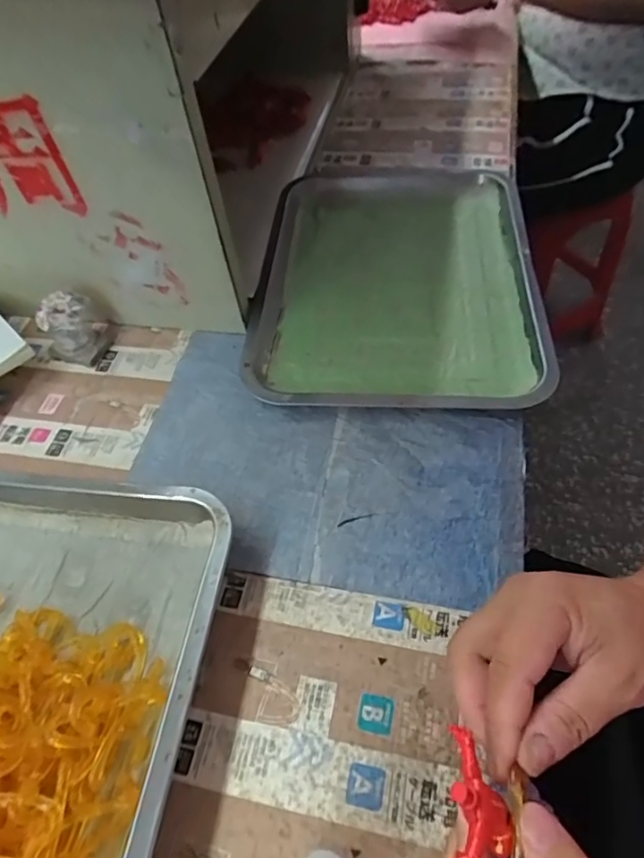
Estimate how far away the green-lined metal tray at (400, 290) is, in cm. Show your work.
Edges: (241, 361), (558, 361)
True size ≈ 31.4 cm
Size in pixels = 558 - 241 = 317 px
Focal length ≈ 540 px
Distance from the camera = focal length × true size / size in pixels = 540 × 31.4 / 317 = 53.5 cm
